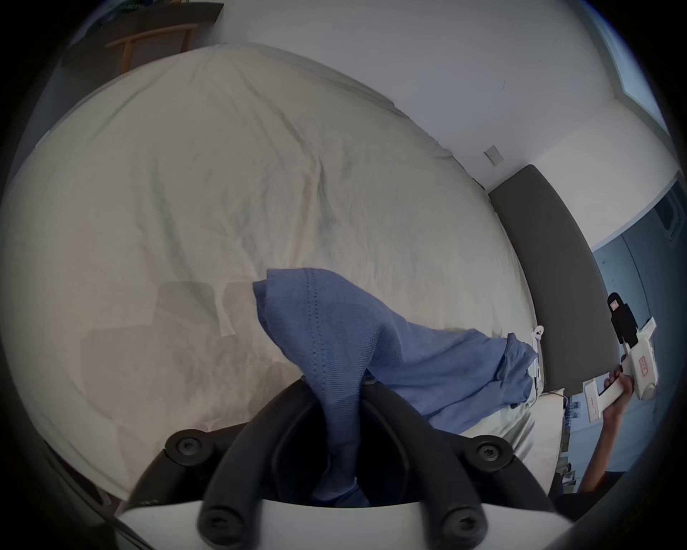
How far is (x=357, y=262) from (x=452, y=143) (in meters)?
1.41

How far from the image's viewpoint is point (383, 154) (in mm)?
434

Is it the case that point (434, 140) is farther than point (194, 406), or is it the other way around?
point (434, 140)

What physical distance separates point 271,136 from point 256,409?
1.144ft

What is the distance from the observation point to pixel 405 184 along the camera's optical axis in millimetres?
416

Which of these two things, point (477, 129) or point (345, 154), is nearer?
point (345, 154)

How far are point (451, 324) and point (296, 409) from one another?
1.034 ft

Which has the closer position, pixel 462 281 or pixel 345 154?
pixel 345 154

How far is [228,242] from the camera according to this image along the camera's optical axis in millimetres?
171

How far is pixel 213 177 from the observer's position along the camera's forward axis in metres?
0.18

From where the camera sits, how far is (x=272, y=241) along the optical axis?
196 millimetres

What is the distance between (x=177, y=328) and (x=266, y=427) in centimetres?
12.6

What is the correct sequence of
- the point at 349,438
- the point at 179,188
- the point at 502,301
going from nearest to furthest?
the point at 349,438, the point at 179,188, the point at 502,301

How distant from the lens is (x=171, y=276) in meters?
0.13

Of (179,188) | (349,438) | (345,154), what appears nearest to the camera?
(349,438)

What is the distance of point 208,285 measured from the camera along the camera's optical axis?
14.8cm

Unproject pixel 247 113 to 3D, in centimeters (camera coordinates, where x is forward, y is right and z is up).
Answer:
(25.3, -16.6, 28.2)

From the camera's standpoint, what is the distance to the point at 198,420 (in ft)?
0.33

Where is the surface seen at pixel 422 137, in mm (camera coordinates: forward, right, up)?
(838, 402, 711)

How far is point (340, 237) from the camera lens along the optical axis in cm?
24.7

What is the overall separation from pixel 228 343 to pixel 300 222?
148 mm

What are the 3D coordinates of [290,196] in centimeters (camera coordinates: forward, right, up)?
(23.1, -6.5, 9.7)

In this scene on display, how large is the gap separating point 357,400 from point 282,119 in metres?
0.42
